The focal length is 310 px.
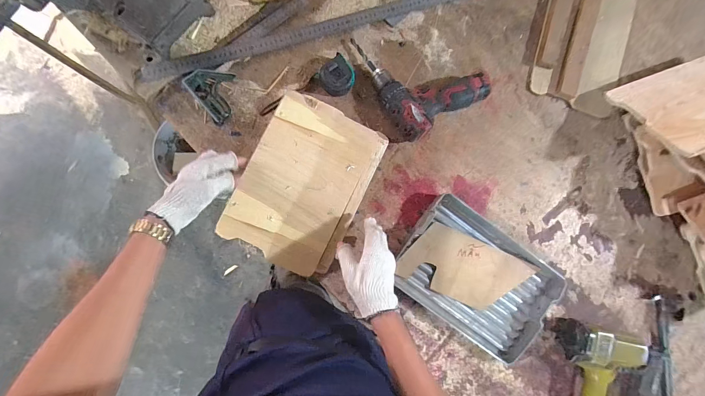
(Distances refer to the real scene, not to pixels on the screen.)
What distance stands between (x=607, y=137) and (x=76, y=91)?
64.84 inches

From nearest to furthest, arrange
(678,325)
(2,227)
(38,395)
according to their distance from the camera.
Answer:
1. (38,395)
2. (678,325)
3. (2,227)

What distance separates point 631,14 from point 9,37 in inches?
73.84

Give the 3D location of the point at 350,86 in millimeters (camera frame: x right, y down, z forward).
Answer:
(-4, -204, 573)

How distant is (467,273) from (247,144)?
480 millimetres

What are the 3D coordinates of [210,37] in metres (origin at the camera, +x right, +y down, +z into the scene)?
(-0.259, -0.295, 0.571)

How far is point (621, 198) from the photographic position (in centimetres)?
64.9

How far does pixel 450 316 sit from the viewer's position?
1.936 ft

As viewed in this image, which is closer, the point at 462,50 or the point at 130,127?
the point at 462,50

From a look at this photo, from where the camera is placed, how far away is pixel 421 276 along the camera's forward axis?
0.586 metres

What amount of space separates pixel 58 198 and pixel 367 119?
1.252m

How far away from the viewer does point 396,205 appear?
0.599 m

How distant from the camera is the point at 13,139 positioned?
1.129 meters

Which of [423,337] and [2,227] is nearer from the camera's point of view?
[423,337]

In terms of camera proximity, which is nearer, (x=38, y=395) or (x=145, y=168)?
(x=38, y=395)

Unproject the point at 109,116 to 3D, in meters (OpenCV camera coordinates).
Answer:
(-0.912, -0.308, 1.171)

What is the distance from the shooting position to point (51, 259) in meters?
1.155

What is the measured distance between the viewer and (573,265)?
626 millimetres

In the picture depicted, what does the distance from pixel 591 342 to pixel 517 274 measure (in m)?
0.154

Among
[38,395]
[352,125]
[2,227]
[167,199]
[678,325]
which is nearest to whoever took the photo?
[38,395]

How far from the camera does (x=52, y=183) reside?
114.0 centimetres

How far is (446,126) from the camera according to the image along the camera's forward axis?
2.033ft

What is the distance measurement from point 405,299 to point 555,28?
0.626m
